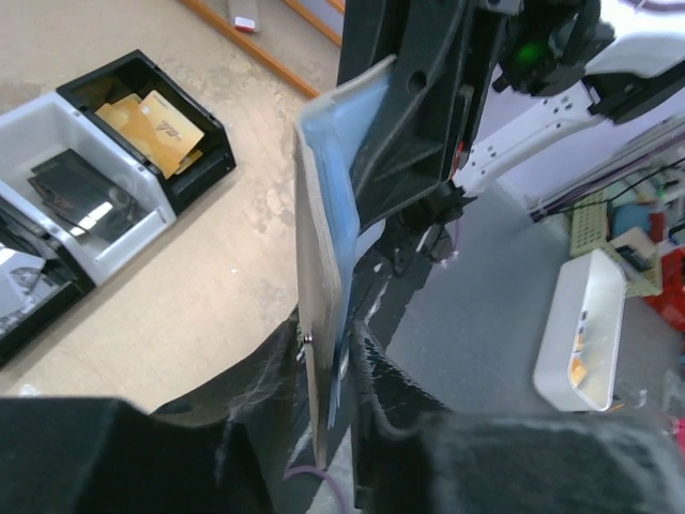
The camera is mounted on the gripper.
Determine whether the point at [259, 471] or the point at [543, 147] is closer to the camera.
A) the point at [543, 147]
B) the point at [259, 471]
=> B
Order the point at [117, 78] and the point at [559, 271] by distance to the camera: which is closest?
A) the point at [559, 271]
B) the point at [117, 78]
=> B
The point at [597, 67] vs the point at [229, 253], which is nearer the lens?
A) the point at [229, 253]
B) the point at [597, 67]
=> B
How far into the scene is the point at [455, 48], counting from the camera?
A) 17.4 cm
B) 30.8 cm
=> A
